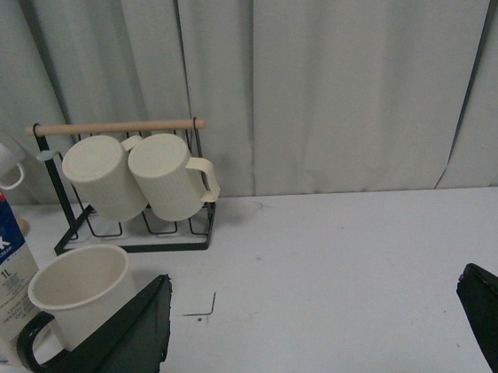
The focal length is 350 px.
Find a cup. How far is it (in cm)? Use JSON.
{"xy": [164, 170], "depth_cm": 42.3}
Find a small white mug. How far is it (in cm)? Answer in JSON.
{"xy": [96, 167], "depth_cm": 42.5}
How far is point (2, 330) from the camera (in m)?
0.332
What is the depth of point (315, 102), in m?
0.541
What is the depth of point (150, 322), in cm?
8.4
